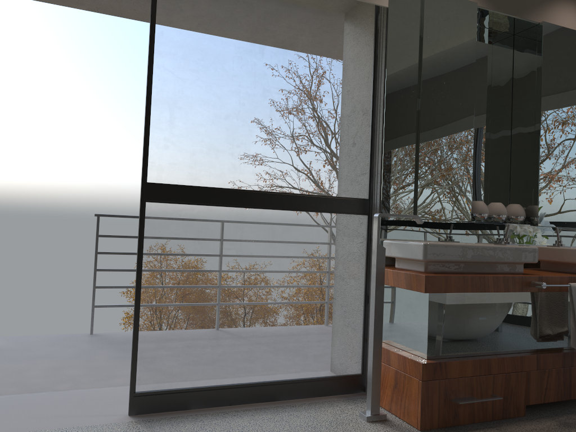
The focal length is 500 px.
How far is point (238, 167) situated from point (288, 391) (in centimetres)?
266

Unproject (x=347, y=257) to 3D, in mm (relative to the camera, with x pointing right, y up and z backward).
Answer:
(790, -611, -6581)

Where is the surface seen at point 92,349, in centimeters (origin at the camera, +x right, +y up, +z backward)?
(-135, -96, -345)

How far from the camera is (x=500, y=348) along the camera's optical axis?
2.52m

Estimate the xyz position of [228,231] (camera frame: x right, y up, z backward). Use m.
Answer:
(-0.57, -0.20, -4.77)

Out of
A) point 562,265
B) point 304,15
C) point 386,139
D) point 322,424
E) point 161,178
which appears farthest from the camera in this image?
point 304,15

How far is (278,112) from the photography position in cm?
495

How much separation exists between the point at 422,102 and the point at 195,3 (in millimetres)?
6168

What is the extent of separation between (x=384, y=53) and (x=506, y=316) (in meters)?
1.56

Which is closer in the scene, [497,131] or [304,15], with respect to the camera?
[497,131]

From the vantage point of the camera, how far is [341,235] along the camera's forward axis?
7.09 meters

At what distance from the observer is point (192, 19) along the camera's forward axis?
8.12m

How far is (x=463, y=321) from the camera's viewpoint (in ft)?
7.98

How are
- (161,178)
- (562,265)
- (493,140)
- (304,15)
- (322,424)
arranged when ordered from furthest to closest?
(304,15) > (161,178) > (493,140) > (562,265) > (322,424)

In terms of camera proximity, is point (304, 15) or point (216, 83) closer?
point (216, 83)

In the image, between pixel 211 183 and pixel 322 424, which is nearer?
pixel 322 424

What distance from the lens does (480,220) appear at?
3.09 meters

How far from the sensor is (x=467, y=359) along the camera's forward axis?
7.85 feet

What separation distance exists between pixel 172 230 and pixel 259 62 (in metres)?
1.91

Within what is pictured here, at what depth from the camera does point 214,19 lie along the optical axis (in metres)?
8.06

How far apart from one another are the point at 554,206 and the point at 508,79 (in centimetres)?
92

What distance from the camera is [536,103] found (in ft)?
10.7

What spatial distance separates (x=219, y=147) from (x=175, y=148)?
443 mm
